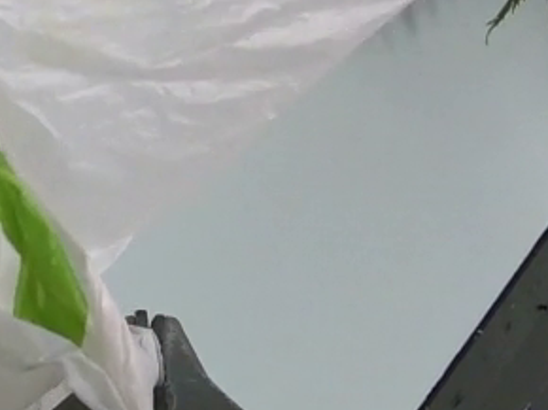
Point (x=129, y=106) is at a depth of 20.7 centimeters.
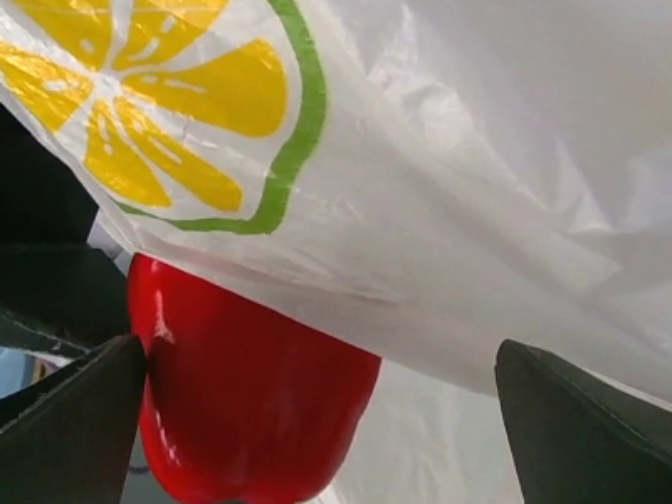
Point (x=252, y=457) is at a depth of 14.6 centimeters.
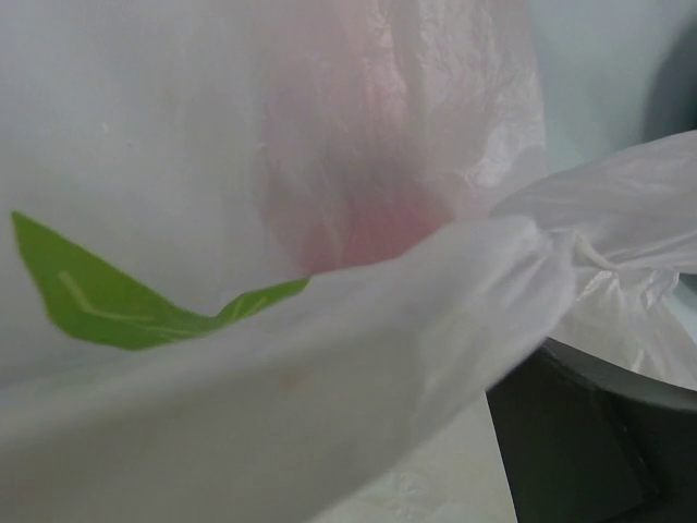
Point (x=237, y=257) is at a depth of 18.4 centimeters.
